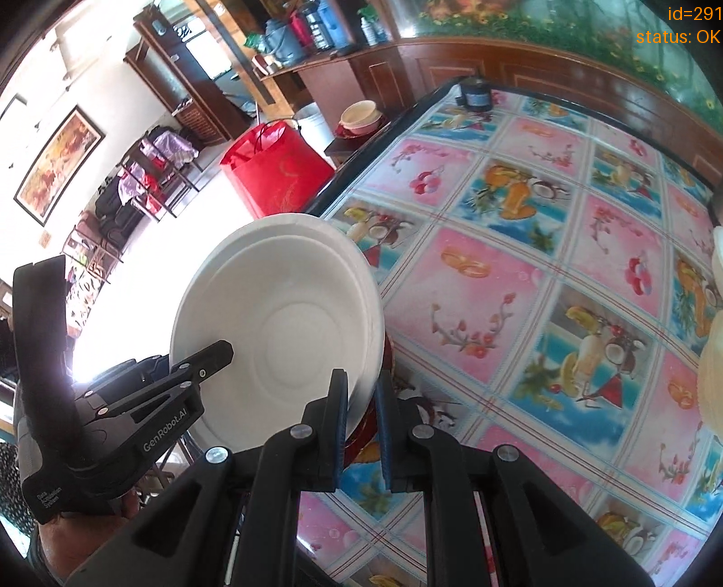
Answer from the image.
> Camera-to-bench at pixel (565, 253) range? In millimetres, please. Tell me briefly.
Close to 226mm.
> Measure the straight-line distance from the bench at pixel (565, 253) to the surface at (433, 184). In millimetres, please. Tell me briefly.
Approximately 183mm.
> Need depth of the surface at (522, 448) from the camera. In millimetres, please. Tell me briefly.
The camera is 175mm from the surface at (522, 448).
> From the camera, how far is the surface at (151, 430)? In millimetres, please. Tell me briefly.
About 85mm from the camera.
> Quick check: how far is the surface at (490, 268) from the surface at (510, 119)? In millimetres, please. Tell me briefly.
Approximately 314mm.
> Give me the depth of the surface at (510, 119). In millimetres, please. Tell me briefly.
337mm, roughly.
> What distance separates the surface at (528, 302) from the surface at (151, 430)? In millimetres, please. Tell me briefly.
Close to 287mm.
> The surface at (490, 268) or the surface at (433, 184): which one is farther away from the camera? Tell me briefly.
The surface at (433, 184) is the more distant one.
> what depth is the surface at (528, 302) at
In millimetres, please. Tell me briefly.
I'd estimate 224mm.
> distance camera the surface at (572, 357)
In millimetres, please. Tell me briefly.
Maybe 188mm.
